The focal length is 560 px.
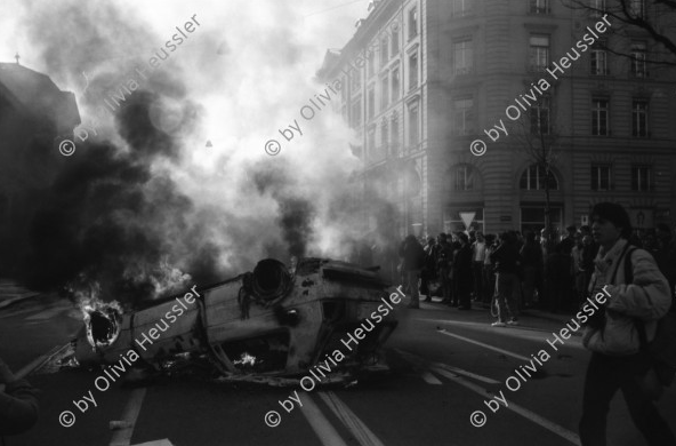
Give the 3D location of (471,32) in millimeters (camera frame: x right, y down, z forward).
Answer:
(7556, -10799, 31574)

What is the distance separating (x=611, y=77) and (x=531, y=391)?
32.1 meters

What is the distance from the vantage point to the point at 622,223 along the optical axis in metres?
3.51

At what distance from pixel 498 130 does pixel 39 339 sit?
26733mm

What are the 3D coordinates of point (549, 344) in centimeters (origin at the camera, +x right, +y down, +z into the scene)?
(326, 187, 854)

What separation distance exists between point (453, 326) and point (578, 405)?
5.35 m

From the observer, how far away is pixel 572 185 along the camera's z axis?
3161 cm

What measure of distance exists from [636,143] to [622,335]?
34.0 m

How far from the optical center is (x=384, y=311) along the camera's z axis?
20.0 ft

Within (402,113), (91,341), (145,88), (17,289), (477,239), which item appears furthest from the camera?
(402,113)

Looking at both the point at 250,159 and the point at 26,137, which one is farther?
the point at 26,137

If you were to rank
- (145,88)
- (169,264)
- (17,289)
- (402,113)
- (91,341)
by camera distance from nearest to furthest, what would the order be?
(91,341)
(169,264)
(145,88)
(17,289)
(402,113)

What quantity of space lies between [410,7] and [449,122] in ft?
25.9

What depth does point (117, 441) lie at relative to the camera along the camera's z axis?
4.24 meters

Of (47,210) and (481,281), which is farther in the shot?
(481,281)

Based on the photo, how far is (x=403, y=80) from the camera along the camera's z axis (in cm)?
3477

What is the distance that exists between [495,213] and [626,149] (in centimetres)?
925

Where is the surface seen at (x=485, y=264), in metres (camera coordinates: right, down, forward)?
(3.64, 1.03, 13.66)

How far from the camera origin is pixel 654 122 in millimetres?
33265

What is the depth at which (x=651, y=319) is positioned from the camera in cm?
323

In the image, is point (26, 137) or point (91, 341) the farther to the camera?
point (26, 137)

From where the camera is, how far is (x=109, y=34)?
10.7 meters

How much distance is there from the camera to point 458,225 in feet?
102
